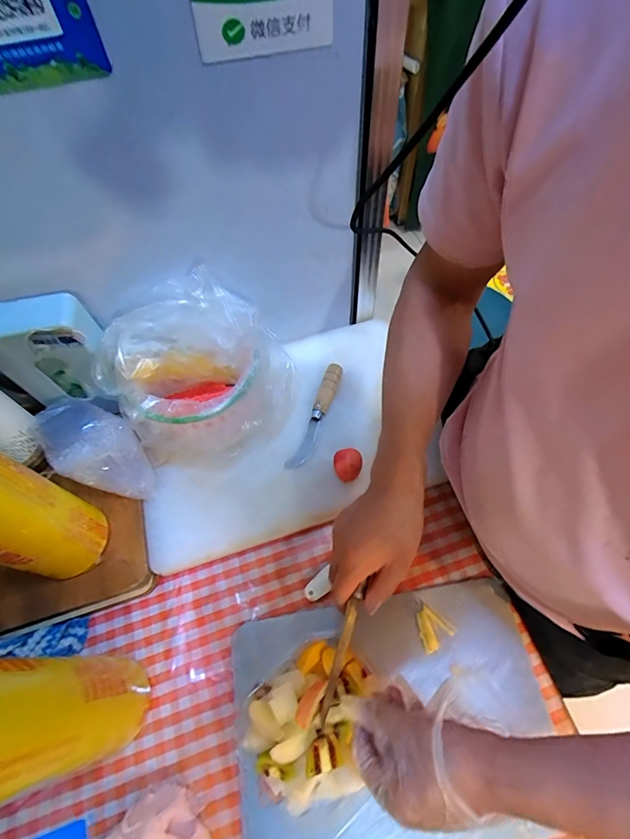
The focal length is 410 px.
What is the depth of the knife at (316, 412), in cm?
60.0
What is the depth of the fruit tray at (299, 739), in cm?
42.9
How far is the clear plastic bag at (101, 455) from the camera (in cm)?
54.1
